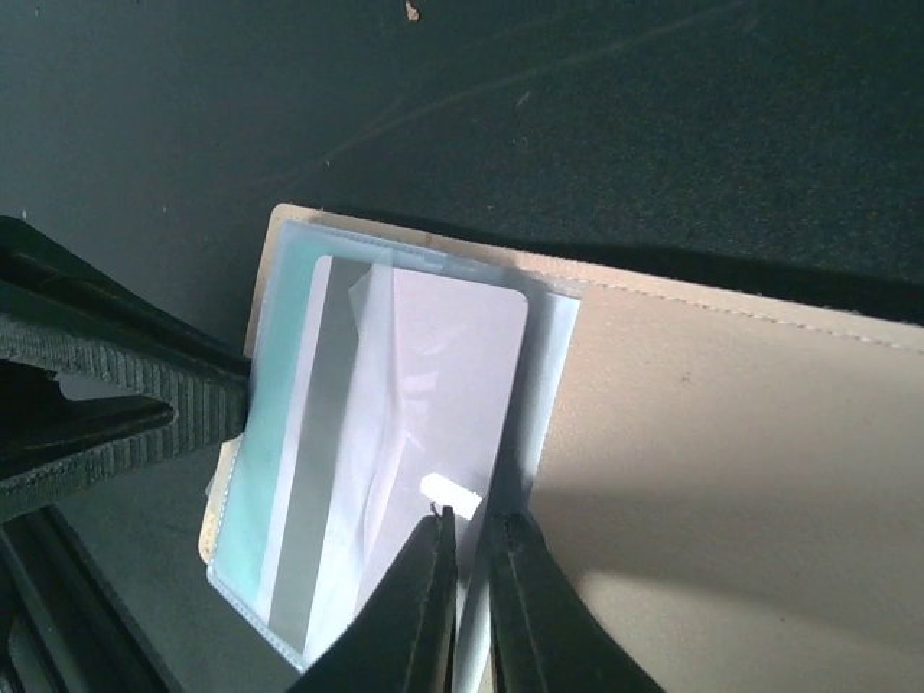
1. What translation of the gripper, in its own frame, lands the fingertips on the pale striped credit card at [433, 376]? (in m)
0.007 metres to the left, 0.021 metres up, 0.020 metres forward
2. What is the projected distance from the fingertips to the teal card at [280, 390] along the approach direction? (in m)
0.042 metres
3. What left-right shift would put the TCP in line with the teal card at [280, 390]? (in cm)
4.4 centimetres to the left
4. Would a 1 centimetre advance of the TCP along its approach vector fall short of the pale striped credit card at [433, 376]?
Yes
